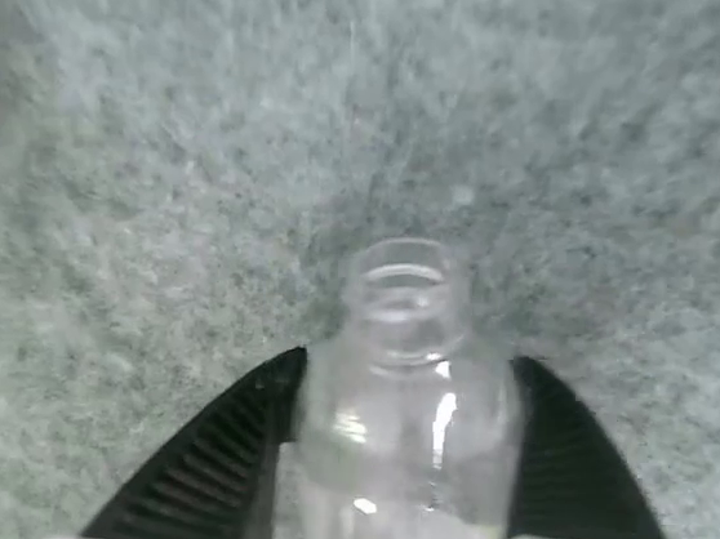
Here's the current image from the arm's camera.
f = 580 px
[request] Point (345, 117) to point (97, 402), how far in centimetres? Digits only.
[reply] 9.4
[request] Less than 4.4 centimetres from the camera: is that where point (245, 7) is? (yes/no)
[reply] no
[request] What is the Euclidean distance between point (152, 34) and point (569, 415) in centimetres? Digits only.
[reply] 10.0
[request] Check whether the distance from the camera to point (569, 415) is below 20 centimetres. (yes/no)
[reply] yes
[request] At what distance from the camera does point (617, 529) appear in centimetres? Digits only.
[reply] 8.2
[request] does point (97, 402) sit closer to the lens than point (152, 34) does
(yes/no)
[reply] no
